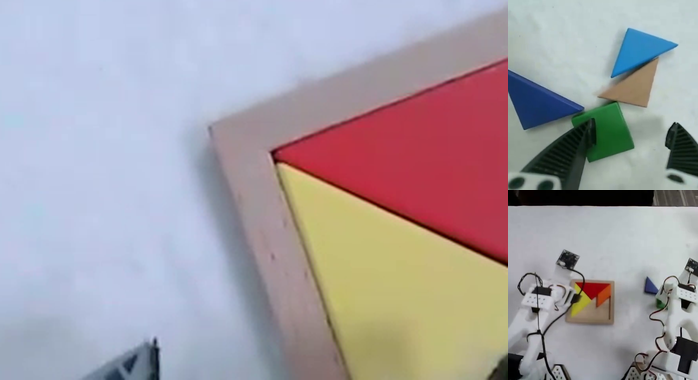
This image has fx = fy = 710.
(1) The tray seen at (251, 200) — depth (cm)? Number only.
Solution: 14.3
(2) What depth would a depth sensor at the camera report for pixel (373, 361) (cm)? Number only.
Solution: 13.8
(3) Depth estimate for pixel (412, 69), please. Give it in cm. Number only.
Solution: 14.3
(4) Please report the distance between the lens and pixel (445, 234). Give it in cm. Number only.
Solution: 14.0
